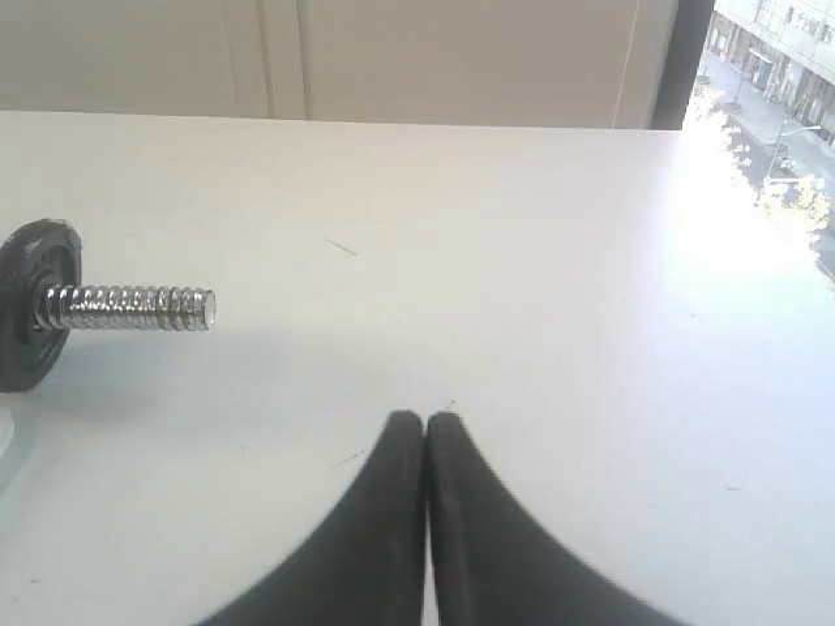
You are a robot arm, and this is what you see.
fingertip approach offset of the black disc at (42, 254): 7.5 inches.
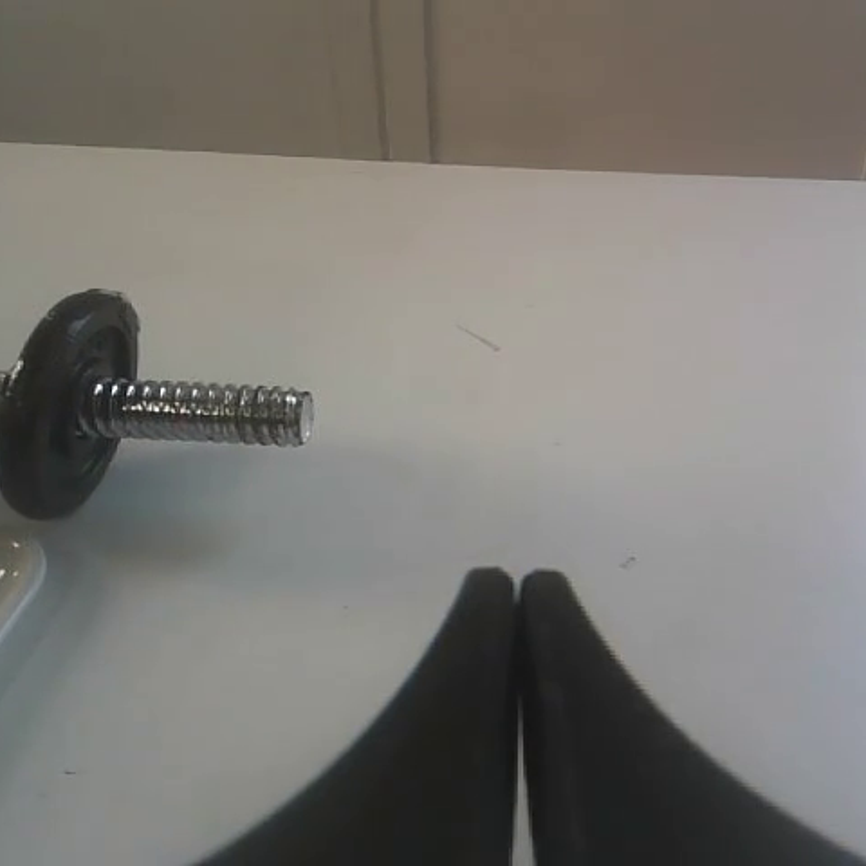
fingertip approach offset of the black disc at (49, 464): 7.1 inches.
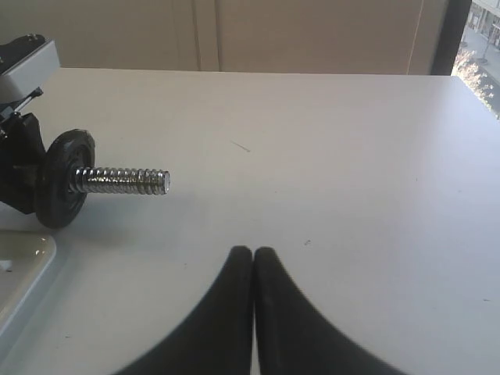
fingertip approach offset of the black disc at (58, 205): 7.1 inches.
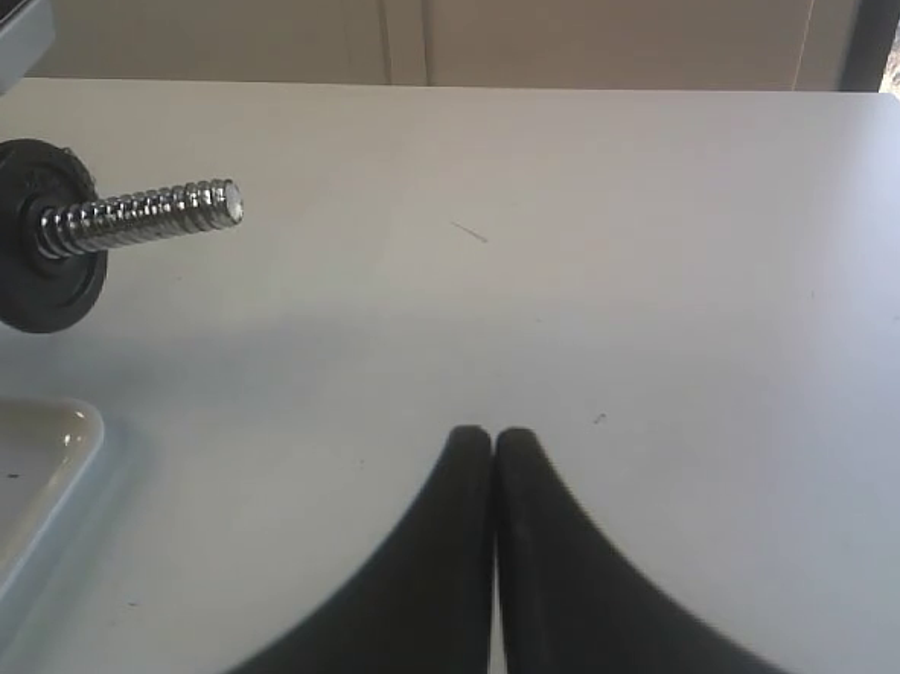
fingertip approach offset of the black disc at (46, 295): 7.9 inches.
